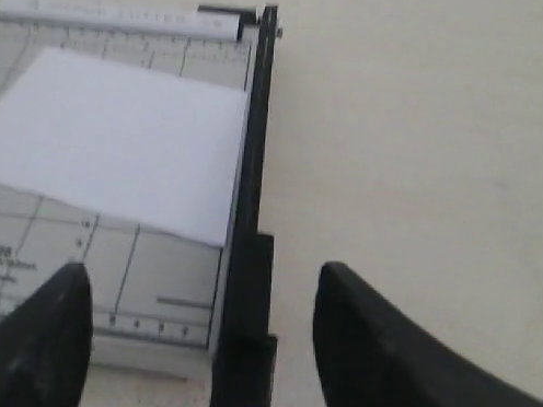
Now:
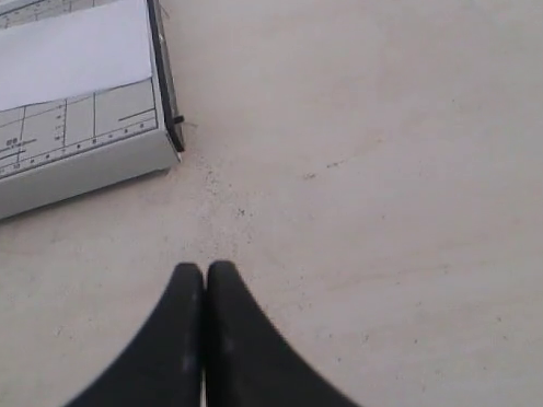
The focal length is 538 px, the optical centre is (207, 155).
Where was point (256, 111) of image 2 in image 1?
hidden
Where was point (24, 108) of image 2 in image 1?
[39, 201]
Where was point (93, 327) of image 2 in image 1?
out of view
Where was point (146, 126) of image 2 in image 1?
[190, 335]
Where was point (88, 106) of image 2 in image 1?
[123, 247]
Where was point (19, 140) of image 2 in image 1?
[13, 255]
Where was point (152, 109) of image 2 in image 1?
[208, 308]
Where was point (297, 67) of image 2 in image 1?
[405, 295]
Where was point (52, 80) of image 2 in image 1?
[90, 171]
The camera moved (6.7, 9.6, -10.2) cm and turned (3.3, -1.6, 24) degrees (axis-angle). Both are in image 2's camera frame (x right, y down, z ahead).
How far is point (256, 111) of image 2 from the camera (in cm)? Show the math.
Match in image 1: hidden, so can't triangulate
Estimated depth ≈ 34.8 cm
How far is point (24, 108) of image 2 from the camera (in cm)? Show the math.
Match in image 1: (39, 201)
Lens distortion: small
With the camera's turn undone = (39, 201) rotated by (-3.3, 1.6, -24) degrees = (93, 293)
Parallax in y = 293 − 108 = 185 px
Pixels from centre = 293 − 155 = 138 px
Depth = (focal length × move down − pixels from centre × move ahead) ÷ parallax = (538 × 9.6 − 138 × (-10.2)) ÷ 185 = (5164.8 − (-1407.6)) ÷ 185 = 6572.4 ÷ 185 = 35.5 cm
